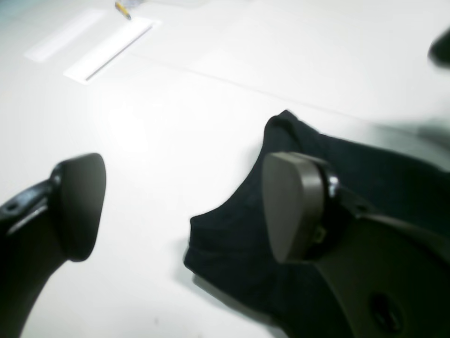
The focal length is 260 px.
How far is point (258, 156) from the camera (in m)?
0.308
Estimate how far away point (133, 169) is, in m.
0.347
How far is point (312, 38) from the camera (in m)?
0.396
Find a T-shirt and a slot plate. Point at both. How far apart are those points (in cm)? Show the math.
T-shirt: pixel (239, 234), depth ~ 24.6 cm
Slot plate: pixel (110, 47), depth ~ 56.1 cm
Difference in the image plane ~ 40.2 cm
Depth difference = 56.1 - 24.6 = 31.5 cm
Total distance = sqrt(difference in the image plane**2 + depth difference**2) = sqrt(40.2**2 + 31.5**2) = 51.1 cm
